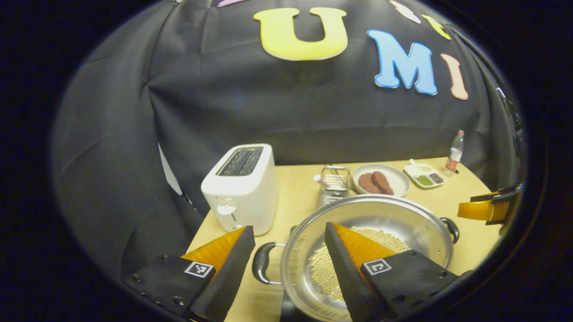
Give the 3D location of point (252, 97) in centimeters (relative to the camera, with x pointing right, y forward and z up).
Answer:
(-12.2, 52.5, 26.2)

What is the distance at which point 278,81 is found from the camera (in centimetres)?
49.3

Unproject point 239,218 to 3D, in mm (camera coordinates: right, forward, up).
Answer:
(-98, 306, -139)

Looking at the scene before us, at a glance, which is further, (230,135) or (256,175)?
(230,135)

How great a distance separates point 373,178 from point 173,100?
88.0 centimetres

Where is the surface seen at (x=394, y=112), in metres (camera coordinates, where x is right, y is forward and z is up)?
(0.447, 0.517, 0.224)

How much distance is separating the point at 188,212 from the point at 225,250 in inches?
32.89

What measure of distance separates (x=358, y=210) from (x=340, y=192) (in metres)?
0.12

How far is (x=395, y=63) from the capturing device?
40.4 cm

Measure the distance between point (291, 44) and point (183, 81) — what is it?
457 millimetres

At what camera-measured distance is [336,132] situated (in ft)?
1.92

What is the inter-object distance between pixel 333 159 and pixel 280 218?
0.37 metres

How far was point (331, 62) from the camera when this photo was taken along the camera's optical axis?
17.48 inches

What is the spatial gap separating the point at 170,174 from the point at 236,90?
2.002ft

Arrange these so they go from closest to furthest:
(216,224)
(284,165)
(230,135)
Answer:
1. (216,224)
2. (230,135)
3. (284,165)

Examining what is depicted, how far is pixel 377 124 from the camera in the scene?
1.815 feet

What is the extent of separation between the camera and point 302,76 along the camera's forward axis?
0.48 m

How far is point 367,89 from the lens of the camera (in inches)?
19.13

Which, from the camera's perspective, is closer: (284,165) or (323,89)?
(323,89)

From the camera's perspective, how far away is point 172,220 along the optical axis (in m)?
0.56

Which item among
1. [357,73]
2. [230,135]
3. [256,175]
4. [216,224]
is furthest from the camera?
[230,135]

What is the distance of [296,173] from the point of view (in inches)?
24.22

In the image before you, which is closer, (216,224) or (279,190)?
(216,224)
